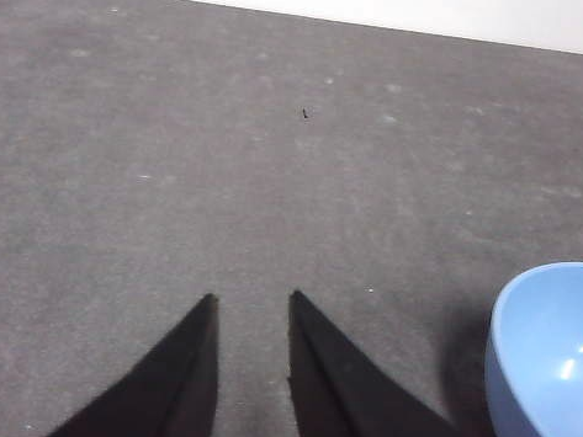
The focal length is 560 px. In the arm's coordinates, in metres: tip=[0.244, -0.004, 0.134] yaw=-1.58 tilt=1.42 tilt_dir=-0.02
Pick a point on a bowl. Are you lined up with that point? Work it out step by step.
Bowl: pixel (573, 360)
Where the gripper would land, going straight down: below the image
Offset right in the image ≈ 0.160 m
Offset up in the image ≈ 0.095 m
Image right, in the arm's axes = (cos(yaw), sin(yaw)) = (cos(-1.58), sin(-1.58)) = (-0.009, -1.000)
Image up, in the arm's axes = (-sin(yaw), cos(yaw)) = (1.000, -0.009)
Move = offset right × image right + offset up × image up = 0.160 × (-0.009, -1.000) + 0.095 × (1.000, -0.009) = (0.094, -0.161) m
Target = tip + move = (0.244, -0.004) + (0.094, -0.161) = (0.338, -0.165) m
Distance to move = √(0.094² + (-0.161)²) = 0.186 m
Lined up (within 0.02 m)? 0.186 ≥ 0.02, so no
